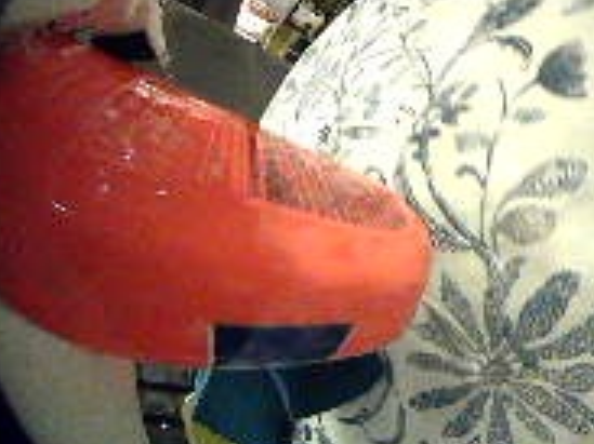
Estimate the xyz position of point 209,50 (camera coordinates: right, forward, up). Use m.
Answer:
(-0.631, 1.338, 0.998)

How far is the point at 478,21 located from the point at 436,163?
12.1 cm

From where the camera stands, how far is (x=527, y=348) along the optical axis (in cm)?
6.3

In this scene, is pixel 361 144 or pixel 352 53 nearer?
pixel 361 144

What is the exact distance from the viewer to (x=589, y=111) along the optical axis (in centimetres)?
4.5

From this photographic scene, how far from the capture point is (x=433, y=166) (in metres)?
0.125

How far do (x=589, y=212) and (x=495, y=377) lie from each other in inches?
3.26

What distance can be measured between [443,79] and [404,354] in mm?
181

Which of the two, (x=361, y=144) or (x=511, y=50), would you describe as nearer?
(x=511, y=50)

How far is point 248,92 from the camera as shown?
151.8 cm

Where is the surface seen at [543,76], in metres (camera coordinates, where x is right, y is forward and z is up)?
(0.117, 0.064, 0.074)

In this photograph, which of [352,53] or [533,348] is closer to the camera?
[533,348]

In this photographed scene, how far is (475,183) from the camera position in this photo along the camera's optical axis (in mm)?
98

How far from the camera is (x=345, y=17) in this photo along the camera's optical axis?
345 mm

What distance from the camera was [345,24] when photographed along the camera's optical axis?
0.335 metres

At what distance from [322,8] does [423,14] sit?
6.604ft

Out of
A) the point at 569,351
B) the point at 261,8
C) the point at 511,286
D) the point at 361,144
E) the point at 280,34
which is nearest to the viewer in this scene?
the point at 569,351

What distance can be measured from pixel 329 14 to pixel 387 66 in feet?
6.936

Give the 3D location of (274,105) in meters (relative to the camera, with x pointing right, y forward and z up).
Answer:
(-0.068, 0.563, 0.270)

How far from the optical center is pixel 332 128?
0.834 feet

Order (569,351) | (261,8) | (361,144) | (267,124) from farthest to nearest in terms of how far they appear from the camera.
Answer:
(261,8), (267,124), (361,144), (569,351)

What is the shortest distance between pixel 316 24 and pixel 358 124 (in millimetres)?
3275

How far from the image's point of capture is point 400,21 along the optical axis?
0.631ft
